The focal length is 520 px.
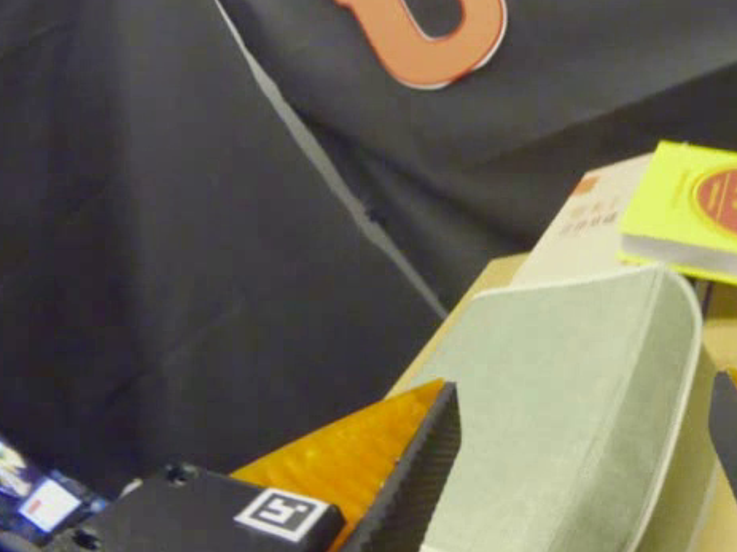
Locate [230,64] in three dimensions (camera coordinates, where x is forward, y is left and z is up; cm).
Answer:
(104.7, 34.2, 49.2)

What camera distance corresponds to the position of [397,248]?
1.19 m

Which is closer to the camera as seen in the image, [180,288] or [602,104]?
[602,104]

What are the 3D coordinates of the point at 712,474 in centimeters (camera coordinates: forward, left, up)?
(30.8, -23.2, -18.9)

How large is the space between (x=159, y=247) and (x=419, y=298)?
0.58m

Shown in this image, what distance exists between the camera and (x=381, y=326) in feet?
3.75

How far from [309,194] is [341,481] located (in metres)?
1.03

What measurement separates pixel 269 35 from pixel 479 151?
56.9cm

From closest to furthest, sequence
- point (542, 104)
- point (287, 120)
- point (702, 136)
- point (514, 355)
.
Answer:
1. point (514, 355)
2. point (702, 136)
3. point (542, 104)
4. point (287, 120)

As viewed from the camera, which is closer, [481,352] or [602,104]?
[481,352]

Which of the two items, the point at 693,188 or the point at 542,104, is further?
the point at 542,104

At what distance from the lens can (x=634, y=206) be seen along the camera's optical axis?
1.392ft

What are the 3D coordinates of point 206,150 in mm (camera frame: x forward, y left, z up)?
(1027, 353, 268)

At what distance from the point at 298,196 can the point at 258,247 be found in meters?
0.15

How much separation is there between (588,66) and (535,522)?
0.69 m

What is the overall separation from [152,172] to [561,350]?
92.4 centimetres

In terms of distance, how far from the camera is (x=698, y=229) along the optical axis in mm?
373

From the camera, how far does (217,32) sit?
1039 millimetres

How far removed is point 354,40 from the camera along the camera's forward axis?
3.065 feet

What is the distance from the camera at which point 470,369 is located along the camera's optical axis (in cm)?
37.1

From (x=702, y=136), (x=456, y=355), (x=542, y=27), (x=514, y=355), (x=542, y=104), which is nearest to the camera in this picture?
(x=514, y=355)

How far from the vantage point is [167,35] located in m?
0.99

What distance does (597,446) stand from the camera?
234mm
